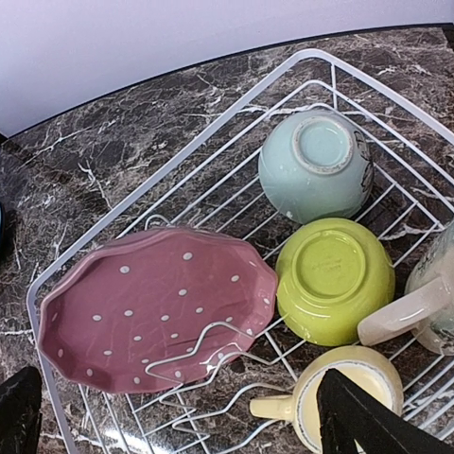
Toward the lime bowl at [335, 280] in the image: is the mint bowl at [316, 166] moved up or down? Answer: down
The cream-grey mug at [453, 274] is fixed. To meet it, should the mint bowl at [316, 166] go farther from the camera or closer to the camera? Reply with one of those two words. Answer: closer
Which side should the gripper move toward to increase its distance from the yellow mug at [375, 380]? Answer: left
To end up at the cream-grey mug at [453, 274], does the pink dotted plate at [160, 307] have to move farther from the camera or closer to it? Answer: closer
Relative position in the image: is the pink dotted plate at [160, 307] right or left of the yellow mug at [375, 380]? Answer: left
